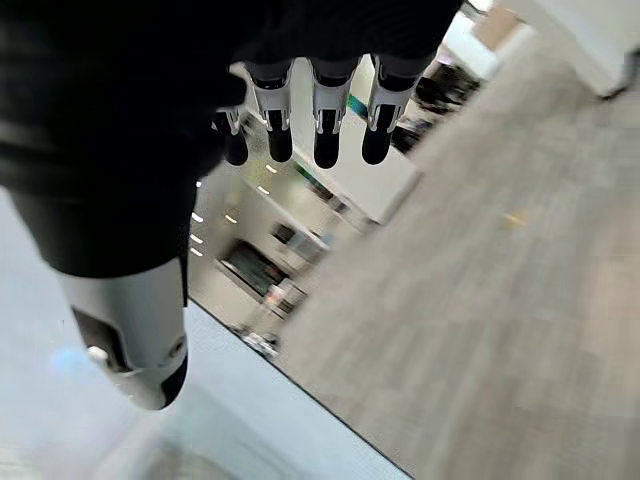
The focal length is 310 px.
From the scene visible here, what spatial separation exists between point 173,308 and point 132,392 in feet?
0.083

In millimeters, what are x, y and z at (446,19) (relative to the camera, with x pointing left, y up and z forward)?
(-36, 59, 79)

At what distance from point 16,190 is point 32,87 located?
17 mm

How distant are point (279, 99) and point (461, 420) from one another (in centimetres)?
112.1

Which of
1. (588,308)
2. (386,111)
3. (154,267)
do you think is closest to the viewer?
(154,267)

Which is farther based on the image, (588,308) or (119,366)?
(588,308)

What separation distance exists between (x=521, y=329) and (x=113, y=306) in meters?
1.249

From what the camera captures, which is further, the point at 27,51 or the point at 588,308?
the point at 588,308

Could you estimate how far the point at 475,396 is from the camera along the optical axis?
3.236 ft

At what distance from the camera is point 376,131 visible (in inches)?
6.29

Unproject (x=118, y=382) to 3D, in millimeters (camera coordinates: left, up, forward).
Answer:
(44, -30, 74)

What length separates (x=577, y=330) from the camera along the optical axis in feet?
2.853

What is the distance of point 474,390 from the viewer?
1006 millimetres

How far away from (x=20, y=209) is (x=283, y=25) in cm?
5.7

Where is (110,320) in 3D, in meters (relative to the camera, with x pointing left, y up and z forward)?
(0.038, -0.013, 0.062)

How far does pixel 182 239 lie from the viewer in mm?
62

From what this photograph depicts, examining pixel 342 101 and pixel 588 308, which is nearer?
pixel 342 101

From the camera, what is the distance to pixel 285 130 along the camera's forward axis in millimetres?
173

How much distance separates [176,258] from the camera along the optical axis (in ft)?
0.207

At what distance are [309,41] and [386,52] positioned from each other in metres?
0.022

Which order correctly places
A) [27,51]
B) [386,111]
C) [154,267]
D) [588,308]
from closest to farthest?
[27,51] → [154,267] → [386,111] → [588,308]

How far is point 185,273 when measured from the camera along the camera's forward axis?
0.069 m

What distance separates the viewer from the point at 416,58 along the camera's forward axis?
86 millimetres
